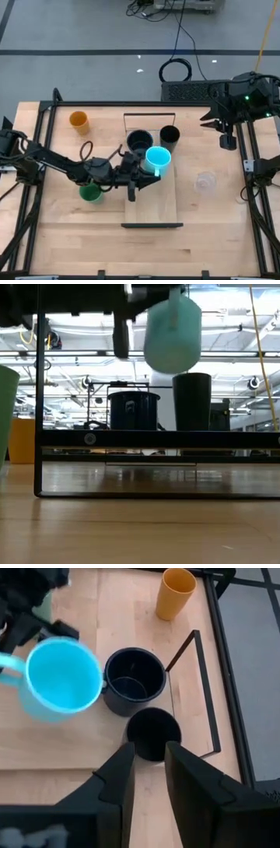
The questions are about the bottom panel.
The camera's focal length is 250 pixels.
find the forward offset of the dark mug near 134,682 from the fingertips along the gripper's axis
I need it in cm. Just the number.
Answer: 39.5
